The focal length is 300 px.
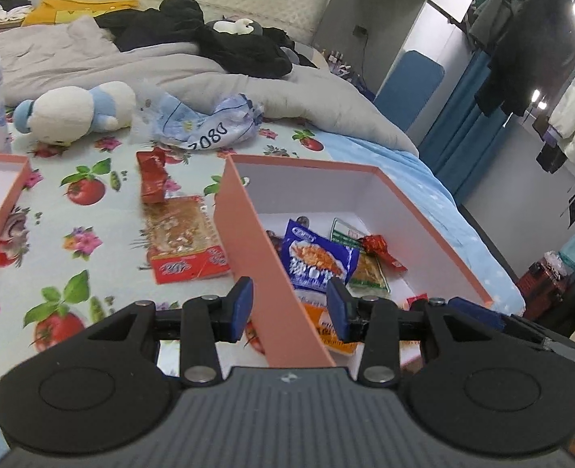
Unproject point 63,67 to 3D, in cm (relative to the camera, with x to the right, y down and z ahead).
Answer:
(-55.4, -39.3, 50.2)

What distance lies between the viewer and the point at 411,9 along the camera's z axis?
1.461 meters

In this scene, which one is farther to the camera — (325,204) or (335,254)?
(325,204)

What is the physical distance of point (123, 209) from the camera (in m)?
0.419

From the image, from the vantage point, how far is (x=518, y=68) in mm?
942

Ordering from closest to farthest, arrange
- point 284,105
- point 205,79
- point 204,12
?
point 205,79 → point 284,105 → point 204,12

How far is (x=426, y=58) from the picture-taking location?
58.92 inches

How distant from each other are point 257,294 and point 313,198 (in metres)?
0.262

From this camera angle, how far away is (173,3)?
894 mm

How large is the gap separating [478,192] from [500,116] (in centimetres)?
68.6

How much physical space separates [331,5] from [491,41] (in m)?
1.143

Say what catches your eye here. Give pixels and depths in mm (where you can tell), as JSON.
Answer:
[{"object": "blue pack", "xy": [318, 257], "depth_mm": 400}, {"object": "orange pack", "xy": [328, 330]}, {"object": "crumpled plastic bag", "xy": [206, 122], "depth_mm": 569}, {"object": "small red sachet", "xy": [153, 176], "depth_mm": 461}, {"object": "plush toy", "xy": [77, 111], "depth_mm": 408}, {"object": "grey quilt", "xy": [218, 69]}]

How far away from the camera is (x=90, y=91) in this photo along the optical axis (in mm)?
448

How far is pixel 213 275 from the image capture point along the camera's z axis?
0.399m

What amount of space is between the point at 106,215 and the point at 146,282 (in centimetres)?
13.5

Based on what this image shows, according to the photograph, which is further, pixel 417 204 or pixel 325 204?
pixel 417 204

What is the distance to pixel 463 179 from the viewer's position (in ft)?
6.927

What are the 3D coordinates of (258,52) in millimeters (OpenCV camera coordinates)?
(-95, -586, 855)
